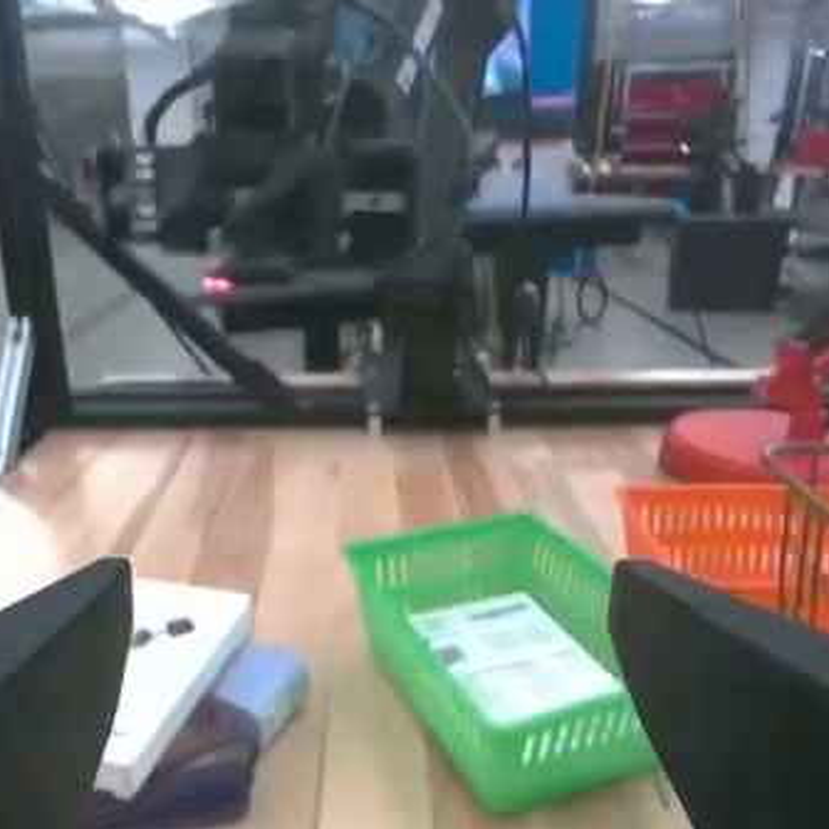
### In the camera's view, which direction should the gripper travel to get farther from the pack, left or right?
right

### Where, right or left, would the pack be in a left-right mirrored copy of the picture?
right

